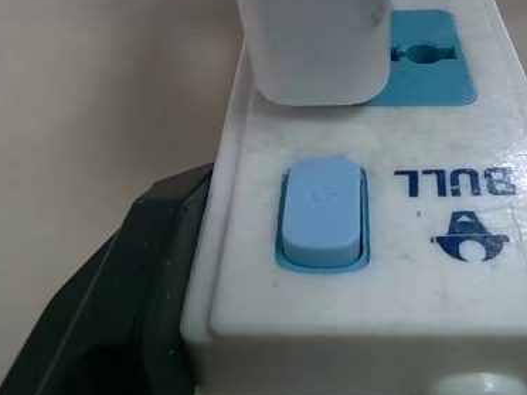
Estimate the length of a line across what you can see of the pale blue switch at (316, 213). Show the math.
Real span: about 1.1 cm
Endpoints: (282, 213), (361, 213)
Span in pixels = 361 - 282 = 79 px
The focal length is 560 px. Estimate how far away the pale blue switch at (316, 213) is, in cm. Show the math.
Depth = focal length * real span / span in pixels = 560 * 1.1 / 79 = 7.8 cm
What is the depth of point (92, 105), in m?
0.144
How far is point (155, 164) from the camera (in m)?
0.129
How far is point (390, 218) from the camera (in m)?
0.077
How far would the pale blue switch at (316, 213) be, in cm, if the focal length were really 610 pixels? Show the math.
Depth = focal length * real span / span in pixels = 610 * 1.1 / 79 = 8.5 cm
